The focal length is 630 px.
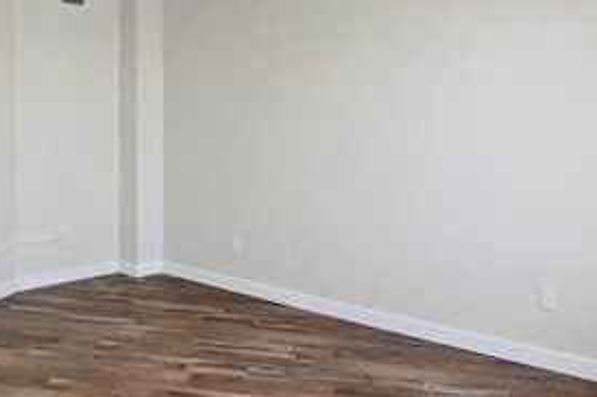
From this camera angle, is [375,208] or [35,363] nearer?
[35,363]

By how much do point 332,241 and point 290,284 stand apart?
486 millimetres

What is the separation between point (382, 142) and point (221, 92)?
4.76ft

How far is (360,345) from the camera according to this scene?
3626 mm

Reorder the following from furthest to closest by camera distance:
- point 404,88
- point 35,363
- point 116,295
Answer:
point 116,295
point 404,88
point 35,363

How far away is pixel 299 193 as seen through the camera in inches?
170

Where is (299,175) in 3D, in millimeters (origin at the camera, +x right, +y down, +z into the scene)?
(-9, -163, 4294)

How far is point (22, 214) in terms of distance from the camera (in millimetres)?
4545

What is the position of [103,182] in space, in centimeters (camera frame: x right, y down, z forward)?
(-162, -14, 508)

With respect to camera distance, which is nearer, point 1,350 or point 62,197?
point 1,350

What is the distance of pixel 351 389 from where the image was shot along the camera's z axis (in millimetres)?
2997

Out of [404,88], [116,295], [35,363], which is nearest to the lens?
[35,363]

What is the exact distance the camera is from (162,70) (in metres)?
5.05

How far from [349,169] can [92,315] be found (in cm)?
190

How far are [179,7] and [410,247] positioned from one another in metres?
2.66

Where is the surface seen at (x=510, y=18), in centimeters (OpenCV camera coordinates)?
(106, -92, 330)

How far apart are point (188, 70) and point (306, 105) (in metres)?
1.20

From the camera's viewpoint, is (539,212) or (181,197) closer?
(539,212)

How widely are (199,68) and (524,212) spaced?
8.66 ft

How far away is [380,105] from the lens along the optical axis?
12.6 ft

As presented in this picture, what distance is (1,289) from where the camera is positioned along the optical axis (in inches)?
171

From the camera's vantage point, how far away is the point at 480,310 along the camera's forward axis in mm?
3537

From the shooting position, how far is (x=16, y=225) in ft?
14.8
